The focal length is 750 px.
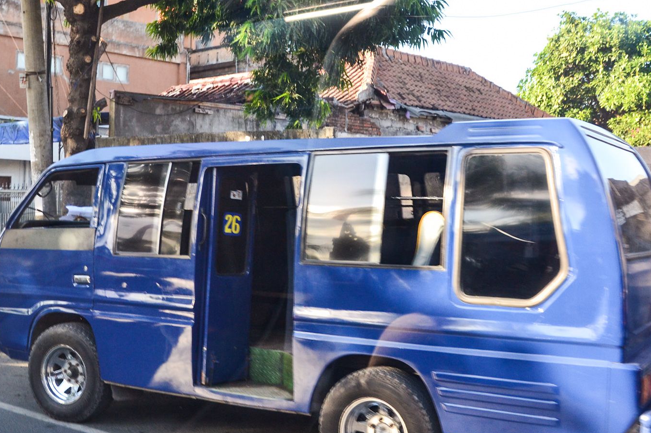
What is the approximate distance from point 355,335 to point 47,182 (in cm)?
321

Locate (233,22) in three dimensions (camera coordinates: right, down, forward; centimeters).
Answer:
(-122, -256, 992)

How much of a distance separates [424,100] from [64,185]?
12.1 m

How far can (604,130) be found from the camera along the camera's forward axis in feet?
15.4

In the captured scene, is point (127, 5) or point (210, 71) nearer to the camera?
point (127, 5)

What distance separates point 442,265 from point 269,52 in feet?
18.5

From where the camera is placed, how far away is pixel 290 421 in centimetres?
606

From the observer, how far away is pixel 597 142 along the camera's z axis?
14.2ft

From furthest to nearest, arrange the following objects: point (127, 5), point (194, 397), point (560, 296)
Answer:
point (127, 5)
point (194, 397)
point (560, 296)

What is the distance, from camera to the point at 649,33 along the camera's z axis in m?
17.2

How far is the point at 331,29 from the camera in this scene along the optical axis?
9.02 m

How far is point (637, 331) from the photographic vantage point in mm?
3926

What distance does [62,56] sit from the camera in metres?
25.4

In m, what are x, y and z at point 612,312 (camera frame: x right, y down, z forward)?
(1.41, 0.47, 3.72)

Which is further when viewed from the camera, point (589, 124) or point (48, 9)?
point (48, 9)

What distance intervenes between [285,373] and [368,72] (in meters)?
14.0

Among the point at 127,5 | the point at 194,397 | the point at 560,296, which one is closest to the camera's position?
the point at 560,296

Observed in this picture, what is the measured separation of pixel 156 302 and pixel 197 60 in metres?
25.9

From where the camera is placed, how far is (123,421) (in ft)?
19.6

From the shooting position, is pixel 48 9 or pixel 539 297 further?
pixel 48 9

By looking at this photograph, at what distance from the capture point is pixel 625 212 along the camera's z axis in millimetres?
4245

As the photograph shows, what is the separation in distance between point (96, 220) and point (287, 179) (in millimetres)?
1494

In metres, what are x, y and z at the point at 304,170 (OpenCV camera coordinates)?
(-0.13, -0.30, 4.81)
